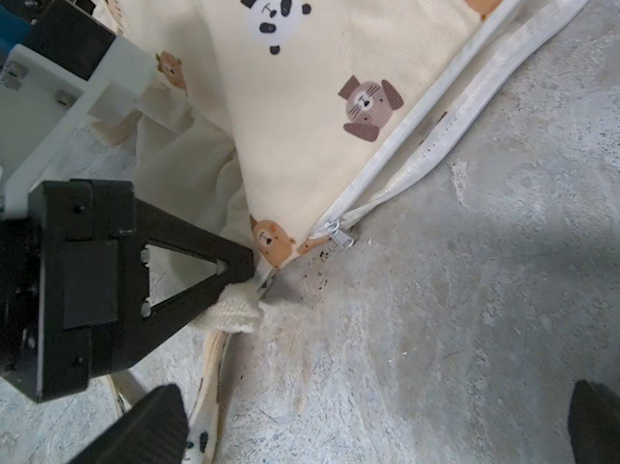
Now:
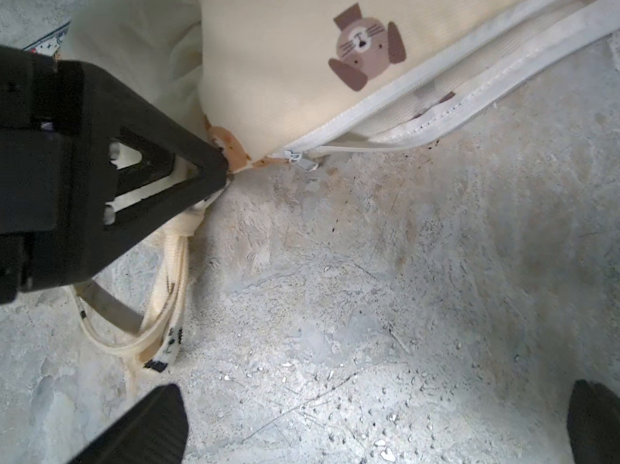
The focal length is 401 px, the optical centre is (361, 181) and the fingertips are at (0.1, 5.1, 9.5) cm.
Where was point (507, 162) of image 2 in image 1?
[382, 293]
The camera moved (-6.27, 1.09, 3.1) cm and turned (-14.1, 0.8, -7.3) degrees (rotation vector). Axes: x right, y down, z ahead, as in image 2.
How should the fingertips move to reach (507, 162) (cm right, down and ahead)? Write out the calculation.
In image 1: (382, 293)
Lens distortion: small
Corrected for the turn = (382, 293) rotated by (14.1, -0.8, 7.3) degrees = (368, 193)
Shift in x = 368 - 507 = -139 px
Pixels from centre = 368 - 361 = 7 px
Depth = (focal length · move right - pixels from centre · move ahead) / shift = (401 · (-6.27) - 7 · 3.1) / (-139) = (-2514.27 - 21.7) / (-139) = -2535.97 / (-139) = 18.2 cm
Right of the camera = (x - centre x) · depth / focal length = (507 - 361) · 18.2 / 401 = 6.6 cm
Down from the camera = (y - centre y) · depth / focal length = (162 - 181) · 18.2 / 401 = -0.9 cm
From the fingertips = (right, down, depth) - fingertips = (6.6, -0.9, 18.2) - (0.1, 5.1, 9.5) = (6.5, -6.0, 8.7) cm
Between the fingers? no
